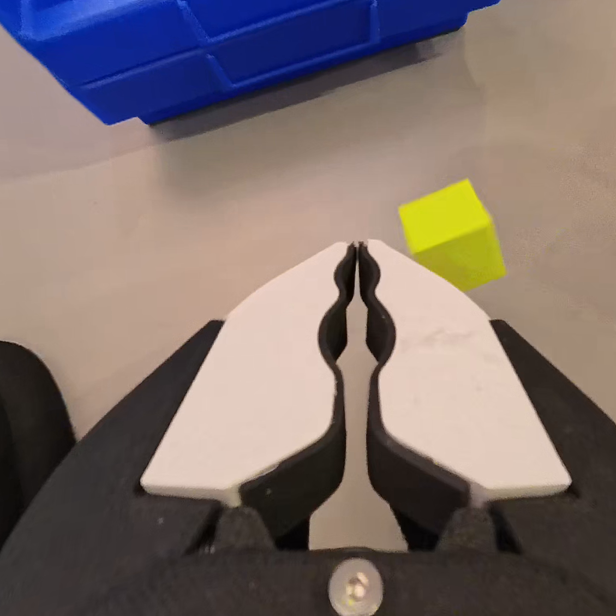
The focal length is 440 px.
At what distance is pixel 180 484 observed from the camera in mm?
68

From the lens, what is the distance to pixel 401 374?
0.080 m

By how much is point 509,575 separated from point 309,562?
0.075ft

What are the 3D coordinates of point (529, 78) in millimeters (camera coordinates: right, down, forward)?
(117, -120, 208)

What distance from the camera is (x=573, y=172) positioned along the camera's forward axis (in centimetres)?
19.0

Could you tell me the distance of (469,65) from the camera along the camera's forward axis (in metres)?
0.218

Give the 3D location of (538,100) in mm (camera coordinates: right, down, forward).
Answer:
(119, -106, 204)

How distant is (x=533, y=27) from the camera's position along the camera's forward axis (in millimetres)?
215

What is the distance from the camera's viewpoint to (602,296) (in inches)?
6.85

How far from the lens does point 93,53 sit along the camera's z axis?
0.185 m

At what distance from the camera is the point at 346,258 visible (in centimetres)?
11.4

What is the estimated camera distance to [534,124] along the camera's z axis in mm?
201

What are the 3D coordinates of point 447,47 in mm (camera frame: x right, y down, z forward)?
(78, -144, 224)

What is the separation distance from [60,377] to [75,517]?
177mm

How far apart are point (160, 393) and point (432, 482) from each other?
4.9cm
